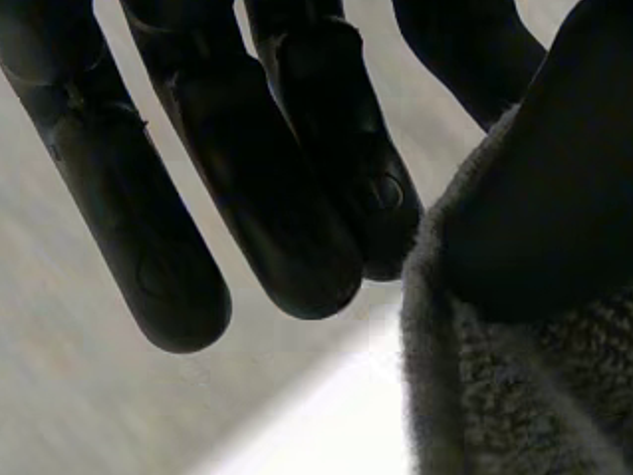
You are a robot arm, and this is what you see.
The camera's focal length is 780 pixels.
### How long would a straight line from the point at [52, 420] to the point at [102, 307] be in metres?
Approx. 0.093 meters.

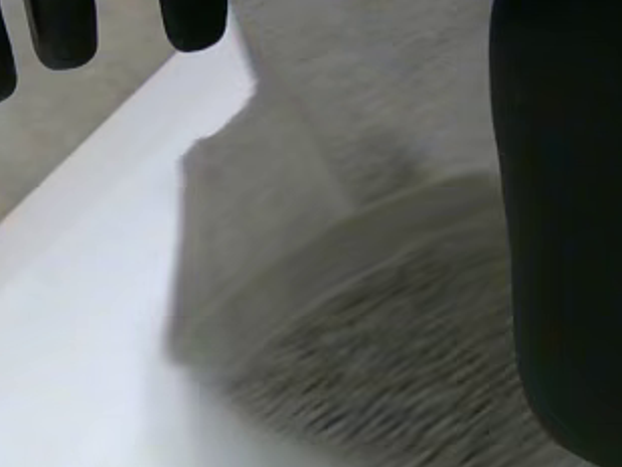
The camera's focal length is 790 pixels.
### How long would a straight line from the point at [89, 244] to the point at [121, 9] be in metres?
Approx. 0.239 meters.

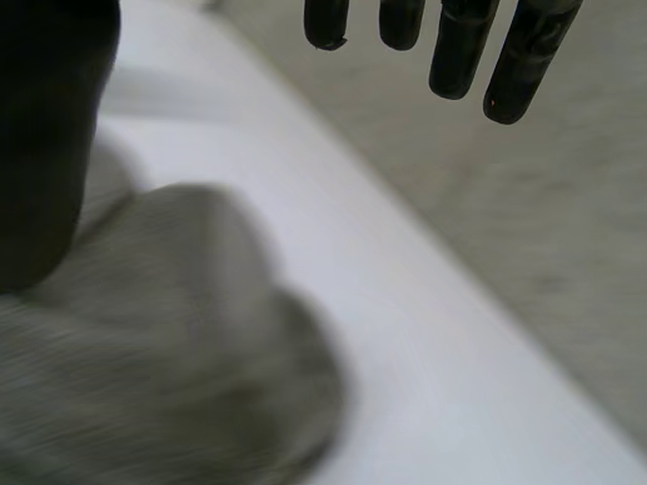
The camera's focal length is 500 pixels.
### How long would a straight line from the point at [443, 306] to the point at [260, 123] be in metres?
Approx. 0.352 meters.

